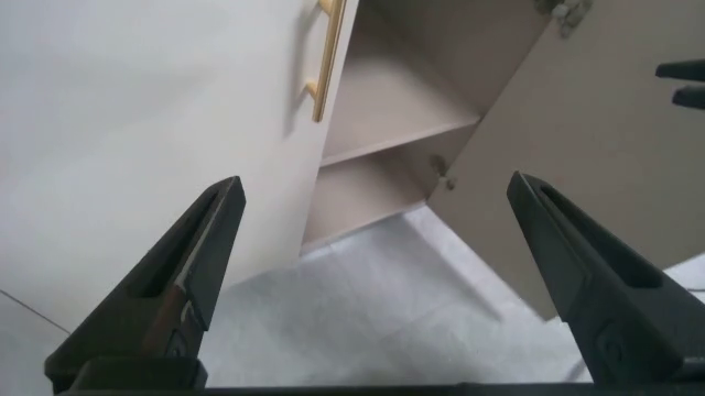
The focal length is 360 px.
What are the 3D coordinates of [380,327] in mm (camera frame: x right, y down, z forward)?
(69, 298, 859)

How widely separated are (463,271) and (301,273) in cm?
45.5

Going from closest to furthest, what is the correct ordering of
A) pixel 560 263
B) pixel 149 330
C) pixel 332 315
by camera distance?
1. pixel 149 330
2. pixel 560 263
3. pixel 332 315

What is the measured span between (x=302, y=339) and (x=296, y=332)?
0.02 meters

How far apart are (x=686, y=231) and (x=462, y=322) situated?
54.0cm

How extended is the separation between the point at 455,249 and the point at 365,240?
0.897 ft

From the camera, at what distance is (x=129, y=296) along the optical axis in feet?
0.25

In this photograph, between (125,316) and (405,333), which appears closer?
(125,316)

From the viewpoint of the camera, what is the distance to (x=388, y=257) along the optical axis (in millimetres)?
952

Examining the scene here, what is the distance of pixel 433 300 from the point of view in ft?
3.06

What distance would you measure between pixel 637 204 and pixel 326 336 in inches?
25.02

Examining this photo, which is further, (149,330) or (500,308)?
(500,308)

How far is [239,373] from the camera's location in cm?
72.8

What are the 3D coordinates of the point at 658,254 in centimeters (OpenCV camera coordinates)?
(46.8, 7.9, 54.4)

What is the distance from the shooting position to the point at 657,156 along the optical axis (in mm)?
494

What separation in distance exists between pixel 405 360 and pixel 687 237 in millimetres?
581

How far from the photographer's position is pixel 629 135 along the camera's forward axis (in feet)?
1.67

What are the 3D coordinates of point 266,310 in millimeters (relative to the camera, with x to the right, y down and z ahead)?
(-191, 240, 799)

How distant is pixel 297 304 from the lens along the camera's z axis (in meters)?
0.83

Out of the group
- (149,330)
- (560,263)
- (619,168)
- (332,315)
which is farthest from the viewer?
(332,315)

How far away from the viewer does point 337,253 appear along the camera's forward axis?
91.4cm

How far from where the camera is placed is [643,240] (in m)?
0.55

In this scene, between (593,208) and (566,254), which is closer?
(566,254)
